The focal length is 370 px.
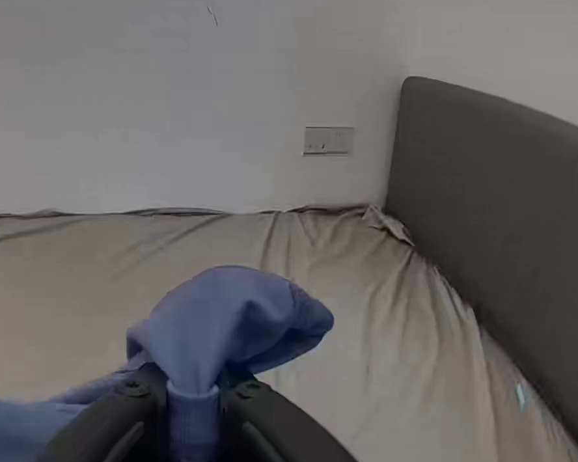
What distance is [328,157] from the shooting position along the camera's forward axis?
1294mm

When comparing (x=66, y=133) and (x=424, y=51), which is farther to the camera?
(x=424, y=51)

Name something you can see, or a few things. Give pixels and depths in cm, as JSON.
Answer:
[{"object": "bed", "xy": [41, 291], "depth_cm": 76.2}]

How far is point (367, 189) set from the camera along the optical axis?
1402 millimetres

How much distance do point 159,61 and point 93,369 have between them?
87.3 centimetres

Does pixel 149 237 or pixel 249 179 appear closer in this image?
pixel 149 237

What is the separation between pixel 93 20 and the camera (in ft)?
2.824

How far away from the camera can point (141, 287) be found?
2.790 feet

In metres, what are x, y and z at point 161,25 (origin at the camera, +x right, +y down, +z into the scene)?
(-0.346, -0.611, 0.932)

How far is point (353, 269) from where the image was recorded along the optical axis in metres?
1.037

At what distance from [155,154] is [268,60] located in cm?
47.1

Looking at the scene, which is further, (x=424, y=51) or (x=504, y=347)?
(x=424, y=51)

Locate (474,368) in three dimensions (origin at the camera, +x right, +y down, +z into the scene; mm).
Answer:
(422, 296, 737)

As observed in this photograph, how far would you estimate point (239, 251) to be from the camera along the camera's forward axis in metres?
1.059

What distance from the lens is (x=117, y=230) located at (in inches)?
42.21

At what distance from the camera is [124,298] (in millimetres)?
807

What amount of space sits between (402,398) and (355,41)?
102.9 cm

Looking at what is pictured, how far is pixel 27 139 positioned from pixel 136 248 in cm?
53.6
